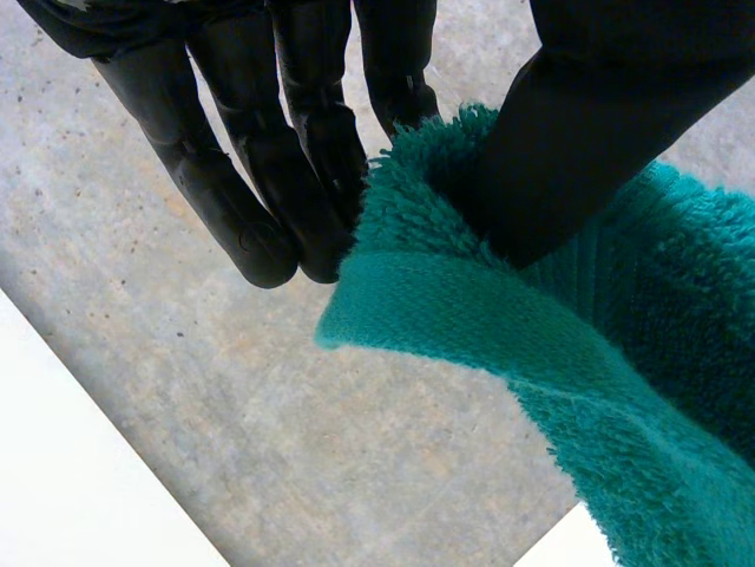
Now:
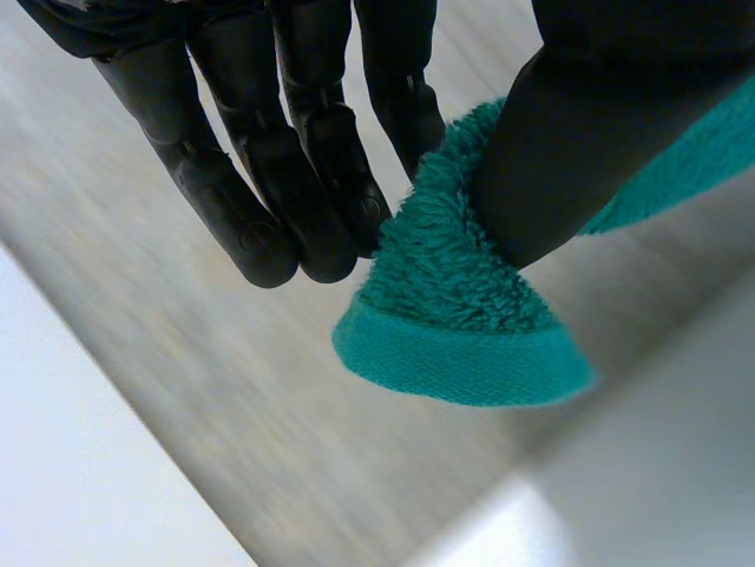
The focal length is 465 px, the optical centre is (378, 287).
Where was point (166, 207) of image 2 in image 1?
[192, 287]
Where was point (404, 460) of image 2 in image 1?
[427, 523]
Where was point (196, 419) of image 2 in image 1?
[225, 492]
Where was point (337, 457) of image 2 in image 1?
[363, 523]
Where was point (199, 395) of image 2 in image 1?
[228, 468]
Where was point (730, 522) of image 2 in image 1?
out of view
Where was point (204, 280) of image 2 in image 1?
[230, 356]
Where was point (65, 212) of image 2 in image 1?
[94, 294]
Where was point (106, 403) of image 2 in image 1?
[138, 480]
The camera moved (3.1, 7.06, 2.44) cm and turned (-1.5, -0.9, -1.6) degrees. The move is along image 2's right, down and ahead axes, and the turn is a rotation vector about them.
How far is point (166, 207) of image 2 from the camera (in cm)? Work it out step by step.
Same point in image 1: (192, 287)
Lens distortion: small
Corrected for the turn = (192, 287) rotated by (1.5, 0.9, 1.6) degrees = (201, 270)
Shift in y = 270 - 207 = 63 px
Pixels from centre = 270 - 287 = -17 px
Depth = (focal length * move down - pixels from centre * move ahead) / shift = (465 * 7.06 - (-17) * 2.44) / 63 = (3282.9 - (-41.48)) / 63 = 3324.38 / 63 = 52.8 cm
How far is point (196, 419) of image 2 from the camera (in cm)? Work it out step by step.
Same point in image 1: (225, 492)
Lens distortion: small
Corrected for the turn = (225, 492) rotated by (1.5, 0.9, 1.6) degrees = (229, 472)
Shift in y = 472 - 419 = 53 px
Pixels from centre = 472 - 287 = 185 px
Depth = (focal length * move down - pixels from centre * move ahead) / shift = (465 * 7.06 - 185 * 2.44) / 53 = (3282.9 - 451.4) / 53 = 2831.5 / 53 = 53.4 cm
